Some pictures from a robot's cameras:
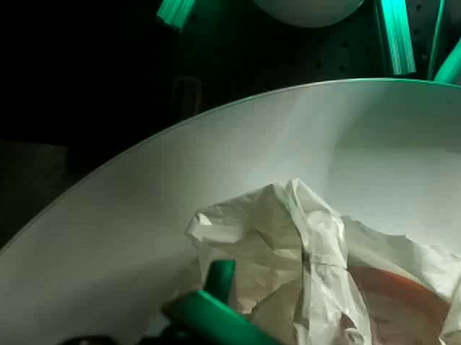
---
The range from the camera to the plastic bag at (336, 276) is 35.6 cm.
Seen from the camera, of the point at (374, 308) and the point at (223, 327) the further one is the point at (374, 308).
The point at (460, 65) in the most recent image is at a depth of 52.7 cm.
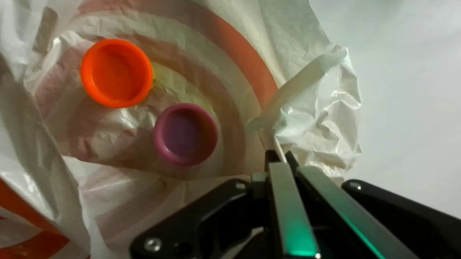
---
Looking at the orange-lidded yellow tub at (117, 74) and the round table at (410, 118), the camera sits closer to the orange-lidded yellow tub.
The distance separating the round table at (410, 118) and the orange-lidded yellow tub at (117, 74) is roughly 28.8 cm.
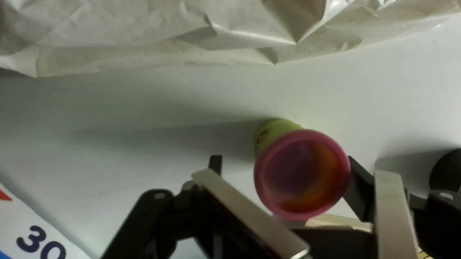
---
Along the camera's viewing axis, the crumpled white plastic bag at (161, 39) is 10.5 cm out.
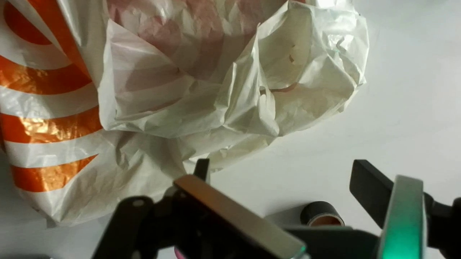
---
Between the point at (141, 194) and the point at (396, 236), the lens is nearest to the point at (396, 236).
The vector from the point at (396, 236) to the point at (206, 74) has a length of 23.7 cm.
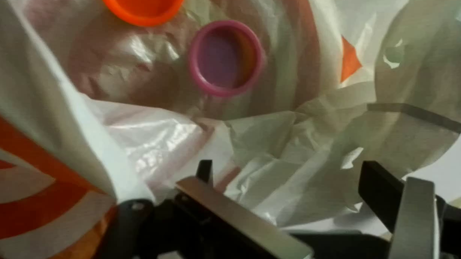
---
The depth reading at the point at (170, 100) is 23.9 cm.
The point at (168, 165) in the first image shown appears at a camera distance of 46.4 cm.
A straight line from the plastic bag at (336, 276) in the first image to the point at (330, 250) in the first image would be 1.9 cm long.
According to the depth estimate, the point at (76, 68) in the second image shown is 24.3 cm from the camera.
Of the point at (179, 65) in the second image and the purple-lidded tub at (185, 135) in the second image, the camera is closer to the purple-lidded tub at (185, 135) in the second image.
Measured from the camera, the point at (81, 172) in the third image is 18.7 cm away.
